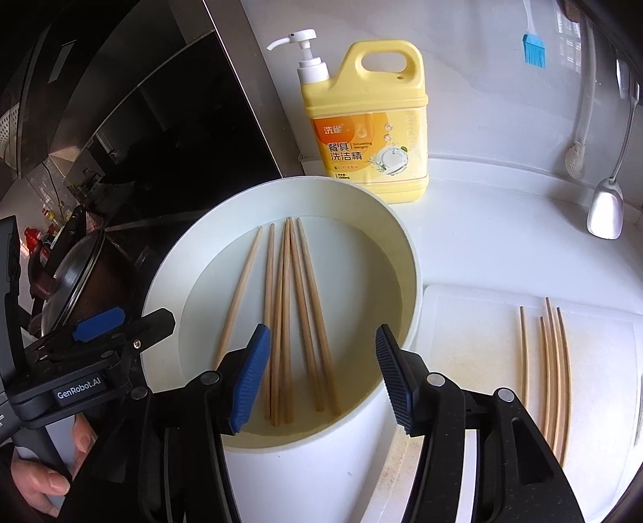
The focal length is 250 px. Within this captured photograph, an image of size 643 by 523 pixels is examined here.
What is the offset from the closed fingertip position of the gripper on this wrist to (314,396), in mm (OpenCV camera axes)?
(-9, 67, 63)

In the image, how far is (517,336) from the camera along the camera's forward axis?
0.179 meters

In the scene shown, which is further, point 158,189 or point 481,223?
point 158,189

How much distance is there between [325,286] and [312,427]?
5.44 inches

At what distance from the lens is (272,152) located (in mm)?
309

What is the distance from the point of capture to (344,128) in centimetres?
24.2

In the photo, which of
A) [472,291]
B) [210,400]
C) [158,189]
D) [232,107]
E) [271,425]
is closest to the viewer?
[210,400]

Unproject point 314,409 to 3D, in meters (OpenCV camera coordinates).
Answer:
(-0.007, 0.113, 0.186)

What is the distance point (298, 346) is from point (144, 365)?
15.8 cm

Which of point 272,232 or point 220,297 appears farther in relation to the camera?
point 272,232

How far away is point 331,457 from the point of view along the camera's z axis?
0.579 feet

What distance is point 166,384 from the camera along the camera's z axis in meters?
0.195

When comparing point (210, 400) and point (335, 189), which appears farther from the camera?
point (335, 189)

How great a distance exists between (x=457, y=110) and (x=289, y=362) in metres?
0.374

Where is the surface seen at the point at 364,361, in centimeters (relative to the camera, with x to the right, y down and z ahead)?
(3.5, 7.5, 20.3)

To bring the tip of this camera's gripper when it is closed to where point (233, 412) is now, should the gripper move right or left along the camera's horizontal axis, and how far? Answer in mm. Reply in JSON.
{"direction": "left", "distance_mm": 29}

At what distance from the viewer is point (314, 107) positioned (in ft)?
0.740

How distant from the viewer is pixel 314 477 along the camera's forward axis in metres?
0.167

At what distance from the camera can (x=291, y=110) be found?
318 mm

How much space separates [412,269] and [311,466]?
7.67 inches

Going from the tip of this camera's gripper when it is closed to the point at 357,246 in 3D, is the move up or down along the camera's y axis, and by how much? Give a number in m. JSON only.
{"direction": "up", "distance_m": 0.067}

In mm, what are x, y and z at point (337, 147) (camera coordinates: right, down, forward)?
(17, -150, 264)

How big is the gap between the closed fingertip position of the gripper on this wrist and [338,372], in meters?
0.088

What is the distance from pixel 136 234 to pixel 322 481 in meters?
0.695

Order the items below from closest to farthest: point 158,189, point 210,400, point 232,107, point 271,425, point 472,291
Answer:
point 210,400
point 271,425
point 472,291
point 232,107
point 158,189

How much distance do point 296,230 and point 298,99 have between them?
0.203 metres

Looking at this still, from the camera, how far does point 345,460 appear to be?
0.172m
